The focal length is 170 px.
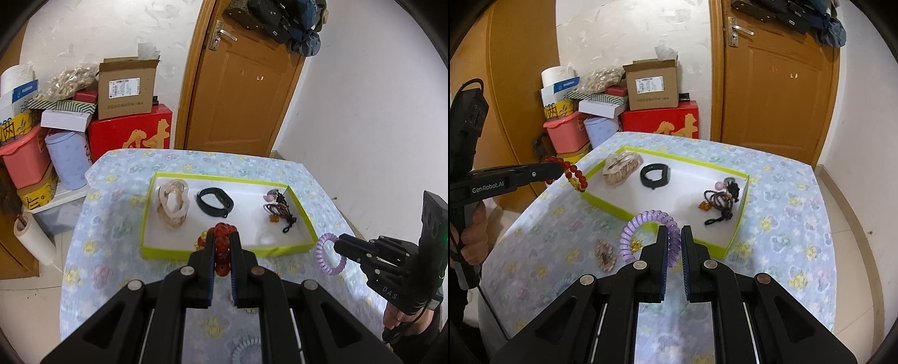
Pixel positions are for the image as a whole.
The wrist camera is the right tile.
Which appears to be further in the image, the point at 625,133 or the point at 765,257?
the point at 625,133

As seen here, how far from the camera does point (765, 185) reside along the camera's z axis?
0.985 ft

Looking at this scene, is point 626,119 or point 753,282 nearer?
point 753,282

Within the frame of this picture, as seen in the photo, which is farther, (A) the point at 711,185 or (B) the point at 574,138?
(B) the point at 574,138

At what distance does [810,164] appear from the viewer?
1048 mm

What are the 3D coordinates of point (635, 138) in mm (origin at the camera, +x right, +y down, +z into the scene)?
(-113, -147, 486)

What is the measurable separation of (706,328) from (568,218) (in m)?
0.28

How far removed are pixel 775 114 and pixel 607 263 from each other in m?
1.11

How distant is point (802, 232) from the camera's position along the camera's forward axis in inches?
8.35

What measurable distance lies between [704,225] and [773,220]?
0.12m

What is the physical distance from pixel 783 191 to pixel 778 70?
0.85m

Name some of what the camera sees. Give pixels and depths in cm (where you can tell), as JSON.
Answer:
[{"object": "worktop", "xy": [786, 224], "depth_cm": 22.9}, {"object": "scrunchie", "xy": [606, 255], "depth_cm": 21.1}, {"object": "tray", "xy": [607, 200]}, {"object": "purple coil tie", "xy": [646, 224]}]

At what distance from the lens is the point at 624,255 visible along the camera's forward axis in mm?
125

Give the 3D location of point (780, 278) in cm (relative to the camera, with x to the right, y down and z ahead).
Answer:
(13.8, 11.7, 16.7)

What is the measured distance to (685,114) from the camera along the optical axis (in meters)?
0.80

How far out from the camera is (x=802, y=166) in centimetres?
34.0

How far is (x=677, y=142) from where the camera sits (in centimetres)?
44.2

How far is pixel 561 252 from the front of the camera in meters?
0.21
